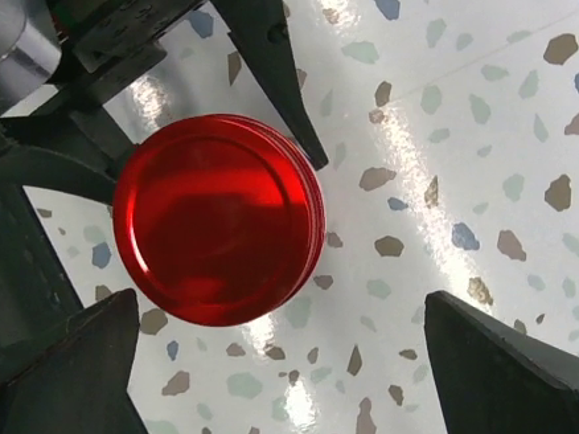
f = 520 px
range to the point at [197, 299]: 155mm
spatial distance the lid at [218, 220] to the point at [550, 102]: 221mm
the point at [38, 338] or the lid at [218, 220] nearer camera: The point at [38, 338]
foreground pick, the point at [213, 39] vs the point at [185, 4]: The point at [185, 4]
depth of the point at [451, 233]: 294mm
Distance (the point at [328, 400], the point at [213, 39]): 218mm
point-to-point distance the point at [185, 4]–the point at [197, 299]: 101mm
